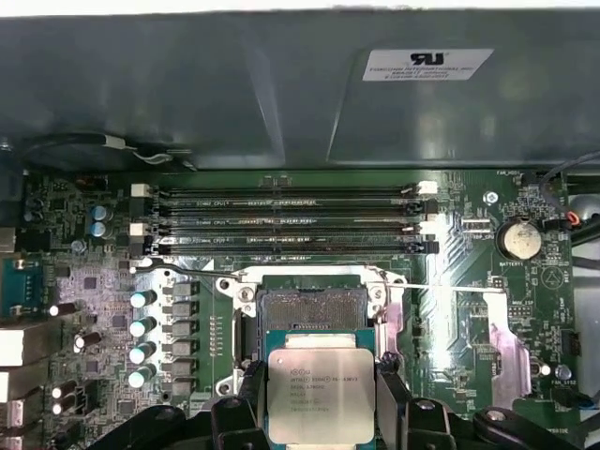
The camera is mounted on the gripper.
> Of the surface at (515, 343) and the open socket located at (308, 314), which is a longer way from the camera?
open socket located at (308, 314)
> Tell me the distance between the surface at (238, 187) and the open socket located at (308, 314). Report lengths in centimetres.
7.9
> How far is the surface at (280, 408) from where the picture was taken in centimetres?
15.0
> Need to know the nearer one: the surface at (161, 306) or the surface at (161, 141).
surface at (161, 141)
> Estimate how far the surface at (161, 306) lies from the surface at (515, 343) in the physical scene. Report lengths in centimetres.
17.1
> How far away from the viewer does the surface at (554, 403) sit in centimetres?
19.8
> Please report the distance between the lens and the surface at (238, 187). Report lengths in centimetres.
20.7
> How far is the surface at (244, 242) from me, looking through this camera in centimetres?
20.5
